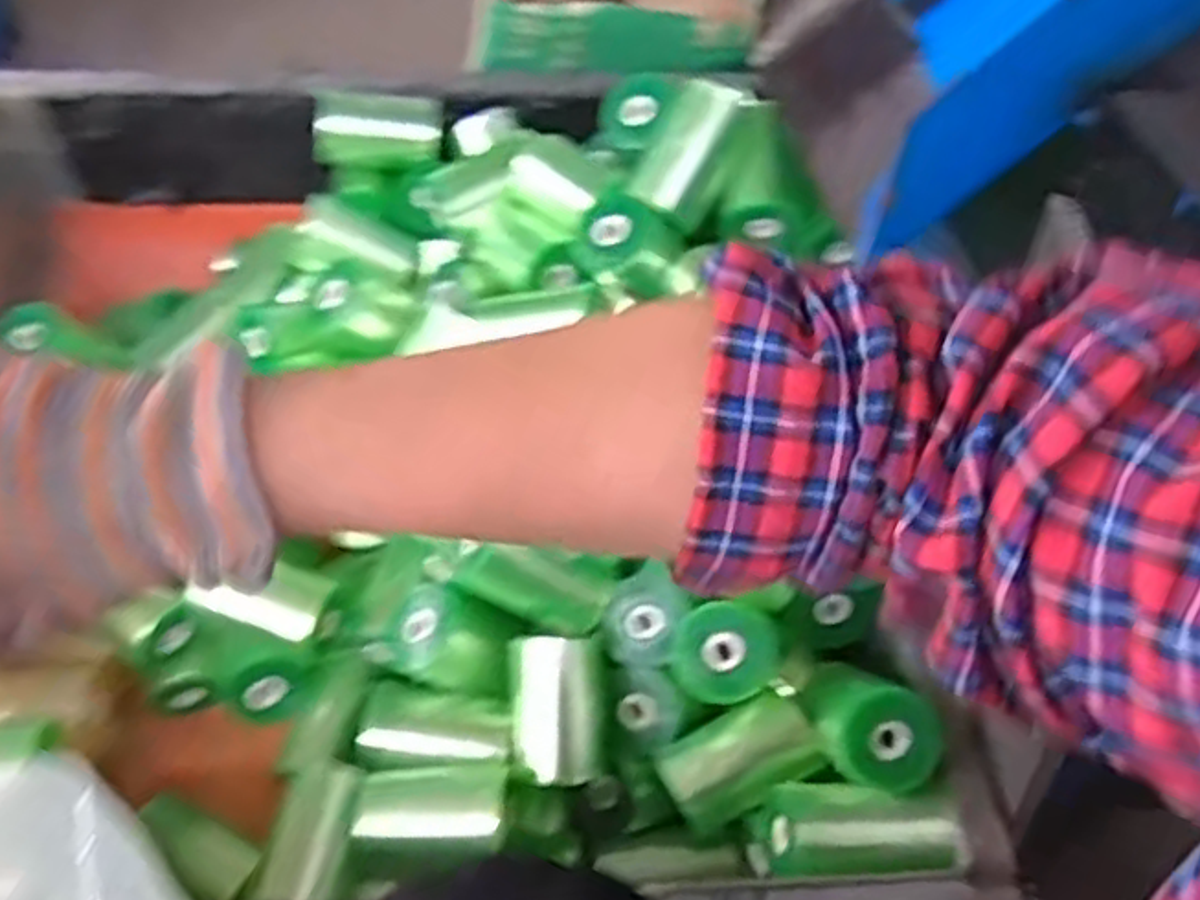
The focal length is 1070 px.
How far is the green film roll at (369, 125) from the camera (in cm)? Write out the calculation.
Edges: (312, 128), (443, 132)
Physical size ~ 12.7 cm
Apparent size = sqrt((443 - 312)**2 + (132 - 128)**2) = 131 px
Distance from the camera = focal length * physical size / apparent size = 1070 * 12.7 / 131 = 103.7 cm
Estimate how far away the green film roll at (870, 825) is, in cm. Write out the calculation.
Edges: (744, 834), (962, 825)
Physical size ~ 14.5 cm
Apparent size = sqrt((962 - 744)**2 + (834 - 825)**2) = 218 px
Distance from the camera = focal length * physical size / apparent size = 1070 * 14.5 / 218 = 71.2 cm
